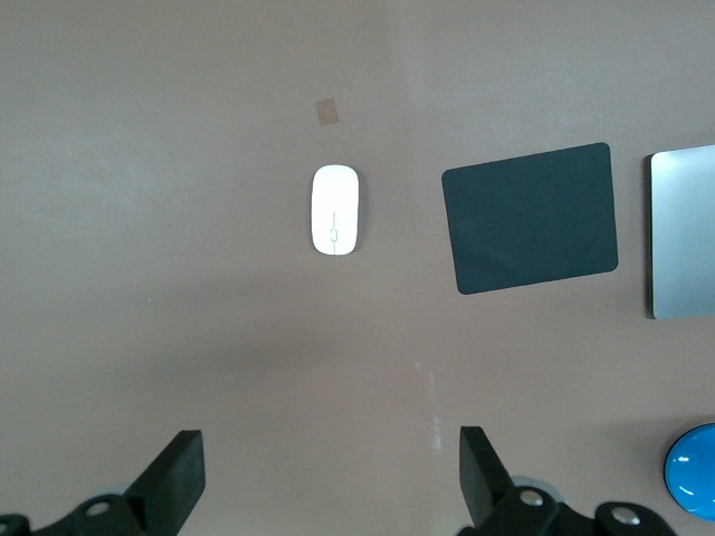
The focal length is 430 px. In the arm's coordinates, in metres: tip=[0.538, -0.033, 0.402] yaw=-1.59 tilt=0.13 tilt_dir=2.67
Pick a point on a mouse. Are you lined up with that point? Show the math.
Mouse: pixel (333, 200)
Where the gripper would land: (370, 257)
Gap right in the picture ≈ -0.044 m
Gap up in the picture ≈ 0.073 m
Picture right, in the arm's axes = (cos(yaw), sin(yaw)) = (cos(-1.59), sin(-1.59)) = (-0.019, -1.000)
Picture up, in the arm's axes = (-sin(yaw), cos(yaw)) = (1.000, -0.019)
Move = gap right × picture right + gap up × picture up = -0.044 × (-0.019, -1.000) + 0.073 × (1.000, -0.019) = (0.074, 0.043) m
Goal = tip + move = (0.538, -0.033) + (0.074, 0.043) = (0.612, 0.010) m
Distance to move = √(0.074² + 0.043²) = 0.086 m
Lined up (within 0.02 m)? 0.086 ≥ 0.02, so no
